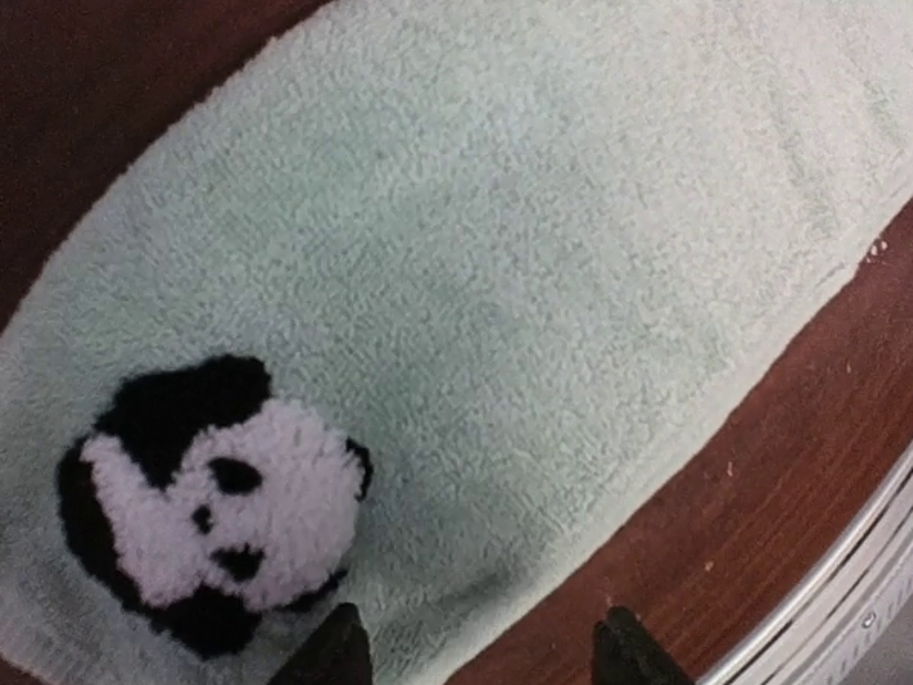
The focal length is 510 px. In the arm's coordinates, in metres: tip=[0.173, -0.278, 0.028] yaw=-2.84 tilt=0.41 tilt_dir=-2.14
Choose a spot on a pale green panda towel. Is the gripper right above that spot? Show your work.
Pale green panda towel: pixel (516, 227)
Spot straight below the gripper: (455, 583)
Offset right in the picture: about 0.012 m
Offset up in the picture: about 0.078 m
Picture right, in the arm's axes = (cos(yaw), sin(yaw)) = (cos(-2.84), sin(-2.84)) = (-0.955, -0.297)
Picture up, in the arm's axes = (-sin(yaw), cos(yaw)) = (0.297, -0.955)
Move = offset right * picture right + offset up * picture up = 0.012 * (-0.955, -0.297) + 0.078 * (0.297, -0.955) = (0.012, -0.078) m
Goal = tip + move = (0.173, -0.278) + (0.012, -0.078) = (0.185, -0.356) m
Distance to move = sqrt(0.012^2 + (-0.078)^2) = 0.079 m
Lined up (within 0.02 m)? 0.079 >= 0.02, so no
